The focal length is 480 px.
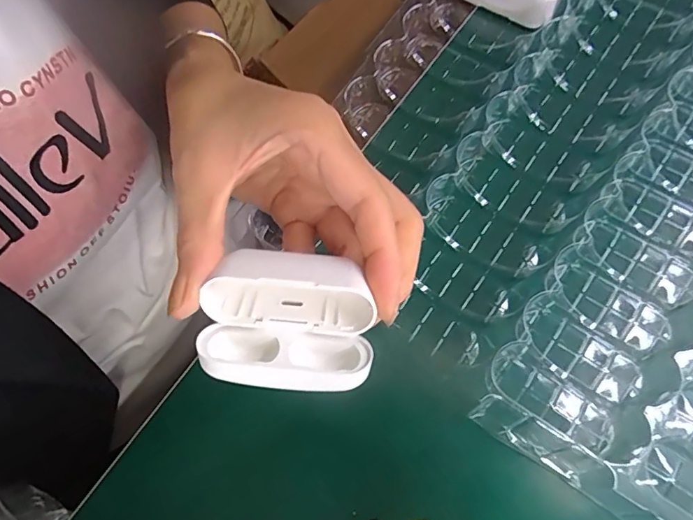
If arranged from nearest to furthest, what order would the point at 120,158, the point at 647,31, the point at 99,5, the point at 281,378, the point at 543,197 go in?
the point at 281,378
the point at 99,5
the point at 120,158
the point at 543,197
the point at 647,31

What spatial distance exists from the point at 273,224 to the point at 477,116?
0.139 meters

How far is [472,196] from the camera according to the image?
285 mm

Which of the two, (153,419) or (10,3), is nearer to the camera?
(10,3)

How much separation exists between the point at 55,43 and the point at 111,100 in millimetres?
38

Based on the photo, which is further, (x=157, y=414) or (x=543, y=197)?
(x=543, y=197)

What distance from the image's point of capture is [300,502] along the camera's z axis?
237 mm

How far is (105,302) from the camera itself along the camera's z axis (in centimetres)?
29.5

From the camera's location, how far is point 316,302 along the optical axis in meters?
0.196

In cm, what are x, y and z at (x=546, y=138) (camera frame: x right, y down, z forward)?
(11.8, -7.0, 30.0)

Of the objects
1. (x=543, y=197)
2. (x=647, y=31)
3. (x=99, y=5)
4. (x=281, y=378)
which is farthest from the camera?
(x=647, y=31)

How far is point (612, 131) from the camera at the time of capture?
0.987 ft

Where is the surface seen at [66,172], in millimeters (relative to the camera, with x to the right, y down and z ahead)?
(-138, -41, 230)

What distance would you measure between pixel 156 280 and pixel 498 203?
0.229 meters

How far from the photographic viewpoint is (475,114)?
0.294 meters

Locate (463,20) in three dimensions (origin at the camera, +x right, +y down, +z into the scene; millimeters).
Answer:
(76, -156, 340)

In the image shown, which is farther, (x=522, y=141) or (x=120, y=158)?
(x=522, y=141)

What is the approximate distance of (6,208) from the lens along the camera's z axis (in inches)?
8.27

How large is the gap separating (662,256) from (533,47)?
146 mm

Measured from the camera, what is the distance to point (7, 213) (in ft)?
0.691

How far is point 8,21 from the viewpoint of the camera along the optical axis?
0.187 m

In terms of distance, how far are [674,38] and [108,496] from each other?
43.1 centimetres

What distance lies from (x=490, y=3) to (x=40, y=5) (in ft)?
0.845
